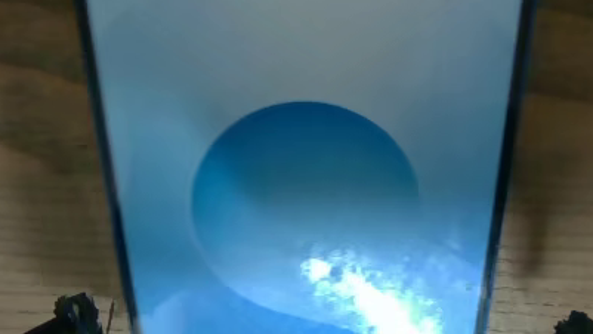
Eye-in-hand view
Does the gap between the lens and the surface at x=82, y=36 exceed 12 cm? Write 1 for yes and 0 for no. 0
Does the gap between the lens and the surface at x=141, y=11 exceed 5.5 cm? Write 1 for yes and 0 for no. 1
Does the gap between the lens and the surface at x=191, y=201 exceed 6.2 cm? Write 1 for yes and 0 for no. 1
Does the gap between the lens and the surface at x=373, y=300 exceed 7 cm? Write 1 for yes and 0 for no. 1
Does the gap between the lens and the surface at x=127, y=80 exceed 5 cm? Write 1 for yes and 0 for no. 1
Does the gap between the lens and the surface at x=342, y=56 exceed 5.5 cm? Write 1 for yes and 0 for no. 1
How far is the surface at x=565, y=195 from me, looking through this camera, in cm? Reply in plain English. The distance between the lens and the surface at x=565, y=195 is 9.7 cm.
What is the true 3D distance from the surface at x=373, y=300 to the surface at x=342, y=56, in cm? Reply in plain English. The straight-line distance between the surface at x=373, y=300 and the surface at x=342, y=56 is 5.2 cm.
